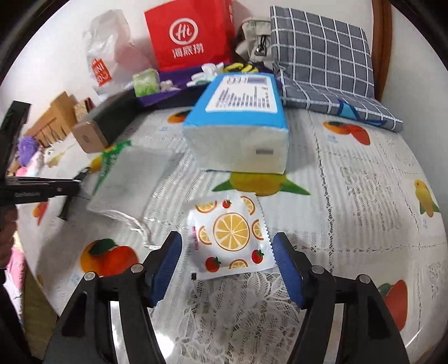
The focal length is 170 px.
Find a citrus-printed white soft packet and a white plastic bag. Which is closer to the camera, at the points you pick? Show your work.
Citrus-printed white soft packet: at (229, 240), depth ≈ 12.4 cm
White plastic bag: at (109, 71), depth ≈ 33.3 cm
Comparison: 12.4 < 33.3
Answer: citrus-printed white soft packet
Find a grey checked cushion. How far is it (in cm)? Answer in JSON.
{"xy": [321, 56], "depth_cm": 25.5}
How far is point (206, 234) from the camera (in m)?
0.129
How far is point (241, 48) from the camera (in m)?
0.351
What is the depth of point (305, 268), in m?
0.072
